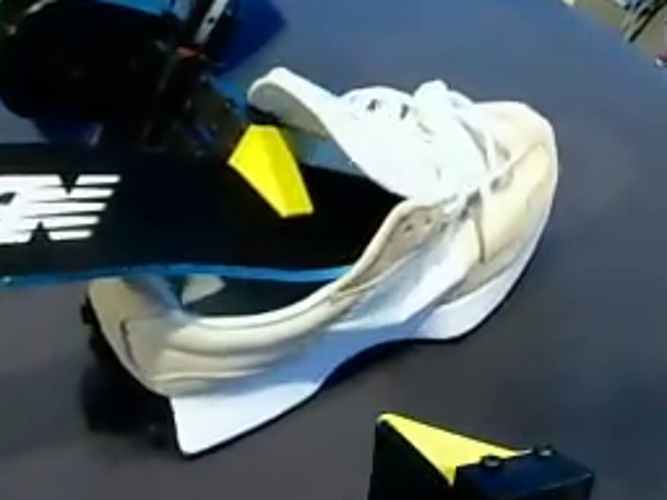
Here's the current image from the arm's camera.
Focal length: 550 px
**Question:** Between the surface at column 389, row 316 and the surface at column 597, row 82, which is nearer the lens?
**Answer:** The surface at column 389, row 316.

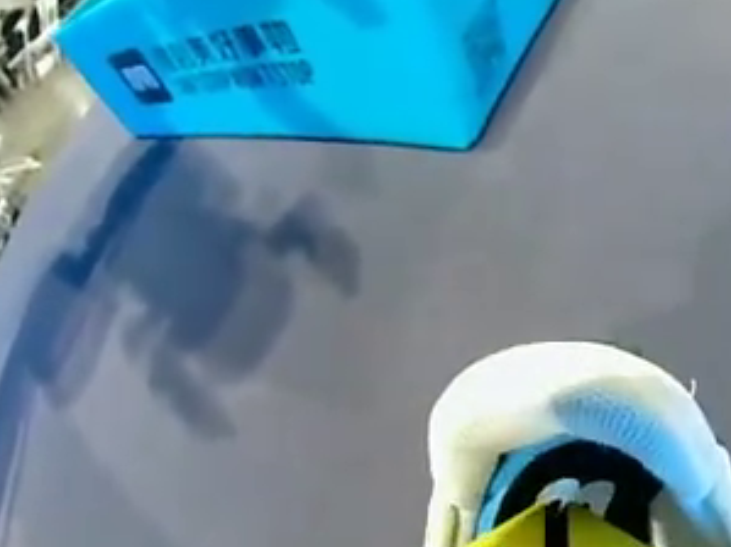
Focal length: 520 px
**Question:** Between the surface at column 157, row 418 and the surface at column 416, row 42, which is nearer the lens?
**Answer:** The surface at column 416, row 42.

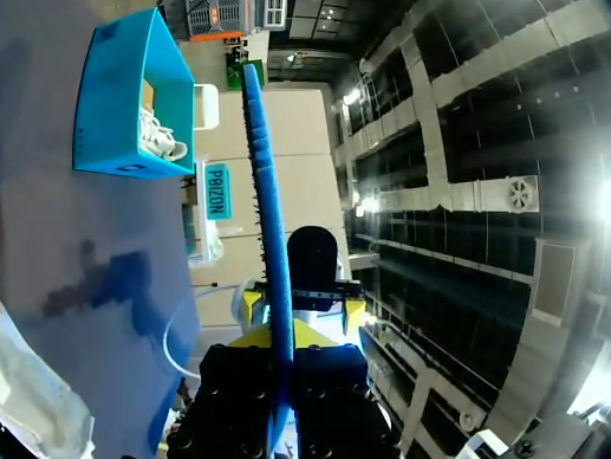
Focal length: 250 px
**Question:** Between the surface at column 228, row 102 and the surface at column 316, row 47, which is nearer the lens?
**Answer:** The surface at column 228, row 102.

